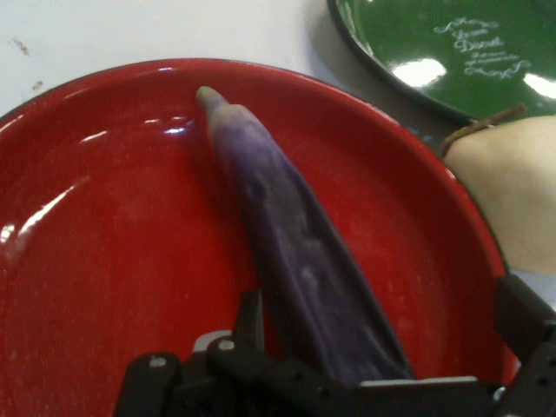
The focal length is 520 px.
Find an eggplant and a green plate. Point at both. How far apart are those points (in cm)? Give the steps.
Eggplant: at (328, 319), depth ~ 19.9 cm
Green plate: at (473, 56), depth ~ 36.5 cm
Gap in the image plane ~ 18.6 cm
Depth gap = 36.5 - 19.9 = 16.6 cm
Distance = sqrt(gap in the image plane**2 + depth gap**2) = sqrt(18.6**2 + 16.6**2) = 24.9 cm
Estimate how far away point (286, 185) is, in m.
0.23
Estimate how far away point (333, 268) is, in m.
0.21
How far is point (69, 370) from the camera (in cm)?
21.0
